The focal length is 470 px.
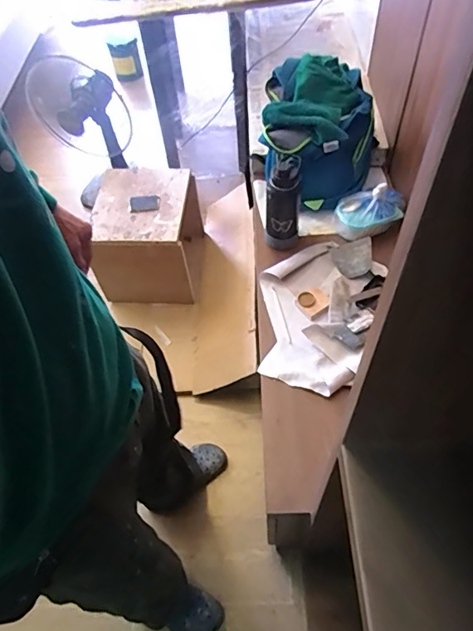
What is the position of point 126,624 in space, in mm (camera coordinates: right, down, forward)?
(-268, 752, 1150)

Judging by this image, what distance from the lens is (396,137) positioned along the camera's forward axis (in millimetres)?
1339

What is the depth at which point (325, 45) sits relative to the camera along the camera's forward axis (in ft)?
5.717

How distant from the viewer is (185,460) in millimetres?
1168

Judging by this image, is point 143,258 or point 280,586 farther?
point 143,258

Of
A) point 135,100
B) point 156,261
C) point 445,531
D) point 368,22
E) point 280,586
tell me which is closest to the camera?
point 445,531

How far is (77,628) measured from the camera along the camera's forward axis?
1.116 meters

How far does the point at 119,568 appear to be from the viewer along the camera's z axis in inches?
23.49

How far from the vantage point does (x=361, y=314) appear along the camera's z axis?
3.641ft

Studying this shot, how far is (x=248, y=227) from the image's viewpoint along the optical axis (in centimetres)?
164.6

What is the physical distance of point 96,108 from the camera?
1625 mm

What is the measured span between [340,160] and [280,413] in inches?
26.65

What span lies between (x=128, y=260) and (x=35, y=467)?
1.176 m

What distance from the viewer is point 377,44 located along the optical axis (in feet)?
4.427

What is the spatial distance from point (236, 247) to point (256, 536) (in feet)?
2.974

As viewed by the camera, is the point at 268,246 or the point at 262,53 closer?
the point at 268,246

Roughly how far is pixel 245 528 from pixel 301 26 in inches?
68.04

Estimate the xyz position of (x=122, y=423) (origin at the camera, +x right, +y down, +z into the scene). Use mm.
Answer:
(-124, 117, 513)

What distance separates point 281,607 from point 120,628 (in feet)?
1.288

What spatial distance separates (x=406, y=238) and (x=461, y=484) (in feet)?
1.110

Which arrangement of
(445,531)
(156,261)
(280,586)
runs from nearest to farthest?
(445,531) → (280,586) → (156,261)

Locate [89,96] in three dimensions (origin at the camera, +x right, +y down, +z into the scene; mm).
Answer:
(-501, -743, 1607)

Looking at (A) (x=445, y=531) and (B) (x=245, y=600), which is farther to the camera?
(B) (x=245, y=600)
